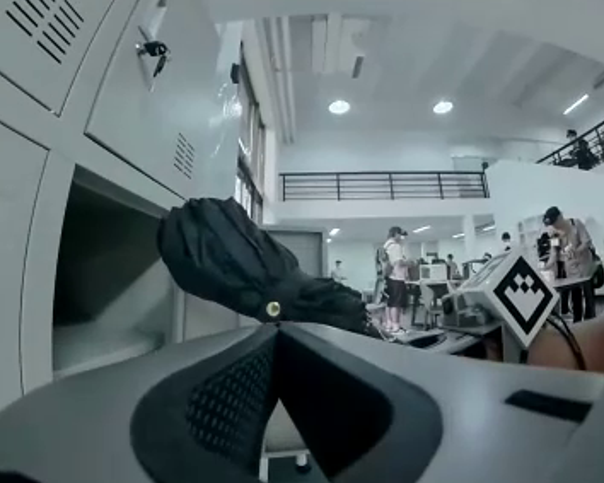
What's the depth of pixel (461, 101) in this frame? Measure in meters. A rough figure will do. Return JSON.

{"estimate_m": 4.9}

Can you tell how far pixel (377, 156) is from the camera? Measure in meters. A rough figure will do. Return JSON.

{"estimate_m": 6.1}

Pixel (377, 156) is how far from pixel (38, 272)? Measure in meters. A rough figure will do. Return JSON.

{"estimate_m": 6.7}

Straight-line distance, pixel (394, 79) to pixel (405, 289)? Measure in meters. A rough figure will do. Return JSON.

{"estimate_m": 4.0}

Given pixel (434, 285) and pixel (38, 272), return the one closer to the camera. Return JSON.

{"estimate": "pixel (38, 272)"}

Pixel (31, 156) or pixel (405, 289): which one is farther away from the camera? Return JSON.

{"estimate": "pixel (405, 289)"}

